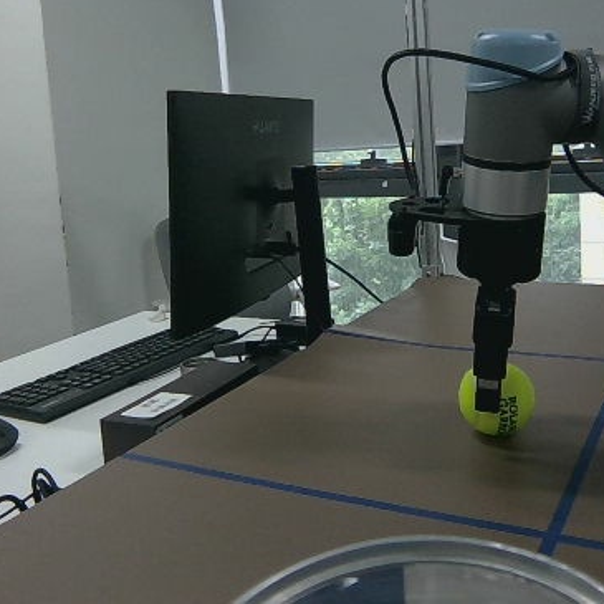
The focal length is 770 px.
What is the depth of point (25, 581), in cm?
52.2
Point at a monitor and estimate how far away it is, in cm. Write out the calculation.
Location: (235, 144)
Edges: (239, 95), (239, 311)
Size in the image = 311 - 95 = 216 px
Physical size ~ 31.6 cm
Depth = focal length * physical size / size in the image = 770 * 31.6 / 216 = 112.6 cm
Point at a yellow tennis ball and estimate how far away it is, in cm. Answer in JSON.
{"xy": [518, 393], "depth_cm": 69.1}
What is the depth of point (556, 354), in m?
0.934
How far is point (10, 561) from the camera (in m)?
0.546
